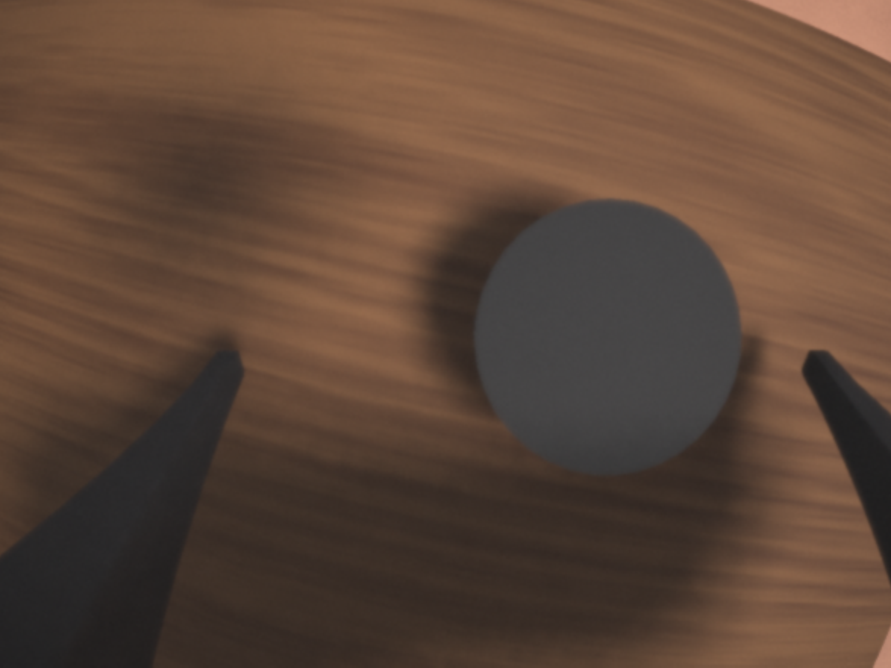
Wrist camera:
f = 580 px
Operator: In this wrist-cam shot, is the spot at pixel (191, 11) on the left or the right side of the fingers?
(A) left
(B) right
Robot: A
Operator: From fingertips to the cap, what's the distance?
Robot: 1.8 centimetres
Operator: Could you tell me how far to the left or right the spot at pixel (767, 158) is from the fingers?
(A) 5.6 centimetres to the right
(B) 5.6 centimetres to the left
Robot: A
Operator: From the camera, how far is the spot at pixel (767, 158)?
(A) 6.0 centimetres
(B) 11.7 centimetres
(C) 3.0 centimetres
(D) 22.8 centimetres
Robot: B
